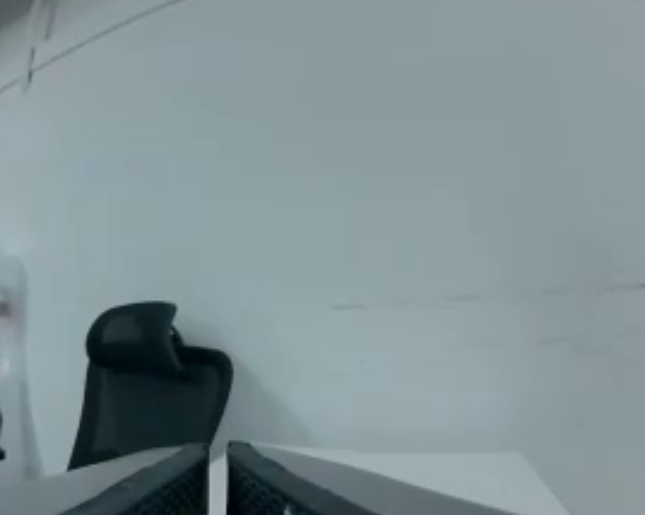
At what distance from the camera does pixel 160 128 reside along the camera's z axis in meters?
0.994

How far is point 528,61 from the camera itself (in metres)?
0.856

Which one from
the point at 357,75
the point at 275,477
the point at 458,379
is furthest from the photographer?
the point at 357,75

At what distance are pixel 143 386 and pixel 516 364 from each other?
2.775ft

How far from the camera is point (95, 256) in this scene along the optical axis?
0.975 metres

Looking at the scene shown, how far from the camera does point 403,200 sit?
85.8cm

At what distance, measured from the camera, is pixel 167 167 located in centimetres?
97.1

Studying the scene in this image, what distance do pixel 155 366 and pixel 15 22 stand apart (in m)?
1.990

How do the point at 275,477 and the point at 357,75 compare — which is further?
the point at 357,75

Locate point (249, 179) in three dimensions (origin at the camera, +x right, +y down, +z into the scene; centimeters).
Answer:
(-18.4, -20.5, 92.4)

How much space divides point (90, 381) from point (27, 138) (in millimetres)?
1041

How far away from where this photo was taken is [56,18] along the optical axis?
1202mm

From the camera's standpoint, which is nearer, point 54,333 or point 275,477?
point 275,477

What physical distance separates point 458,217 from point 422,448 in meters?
0.509

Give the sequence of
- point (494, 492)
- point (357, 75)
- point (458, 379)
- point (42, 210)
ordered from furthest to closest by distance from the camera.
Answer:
point (42, 210)
point (357, 75)
point (458, 379)
point (494, 492)

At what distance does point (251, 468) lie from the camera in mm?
86

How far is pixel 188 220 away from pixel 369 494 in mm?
951

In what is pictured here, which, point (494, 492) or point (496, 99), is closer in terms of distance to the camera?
point (494, 492)

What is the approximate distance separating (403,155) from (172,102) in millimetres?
691

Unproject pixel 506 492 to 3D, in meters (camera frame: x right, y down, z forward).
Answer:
(0.309, 0.357, 0.514)

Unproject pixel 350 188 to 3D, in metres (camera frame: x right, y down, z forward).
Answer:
(0.068, -0.162, 0.880)

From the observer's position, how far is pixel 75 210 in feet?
3.321

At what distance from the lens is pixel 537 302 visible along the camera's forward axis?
0.781 m
